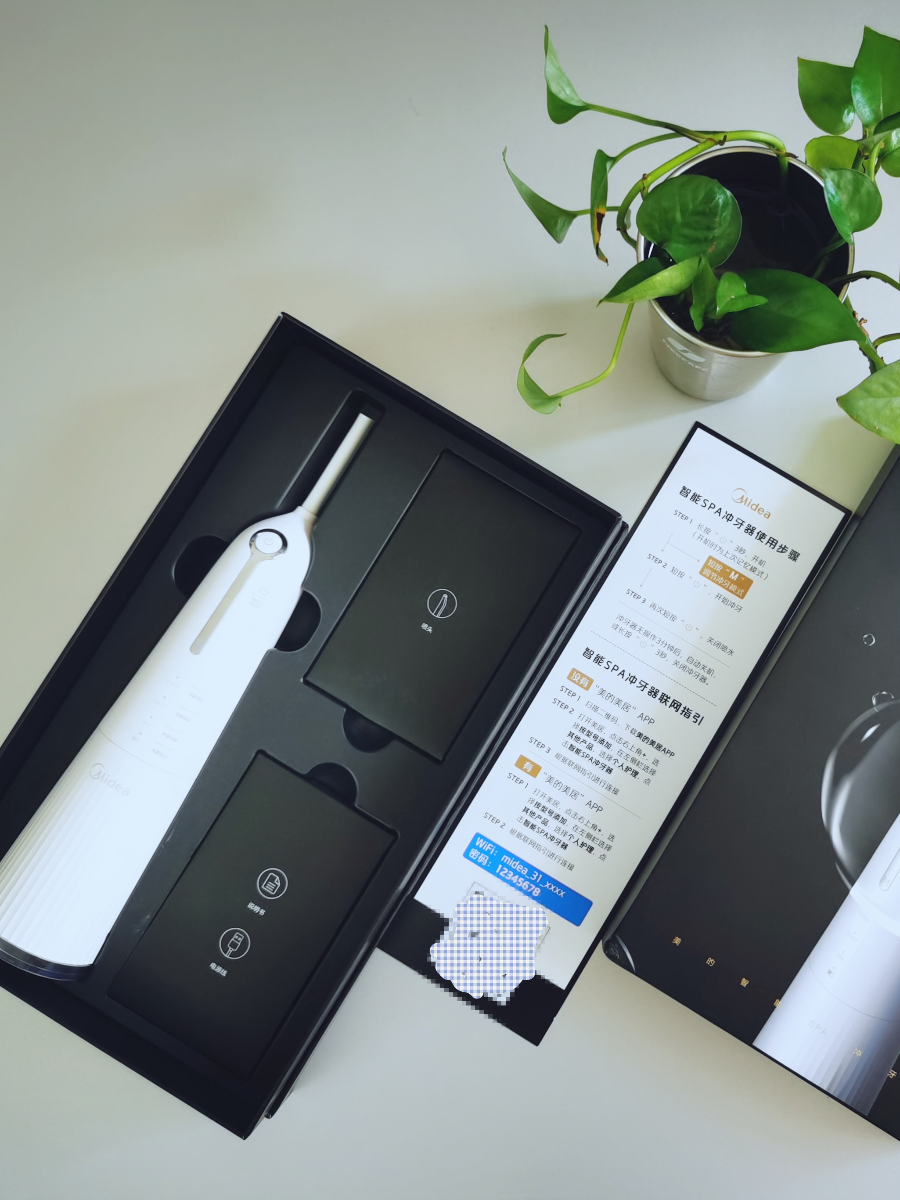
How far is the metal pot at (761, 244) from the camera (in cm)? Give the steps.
Edge pixels: (773, 154), (702, 399)
Real size ≈ 11.4 cm
Size in pixels = √((773 − 702)² + (399 − 154)²) = 255 px
Focal length ≈ 1250 px
Depth = focal length × real size ÷ size in pixels = 1250 × 11.4 ÷ 255 = 55.9 cm
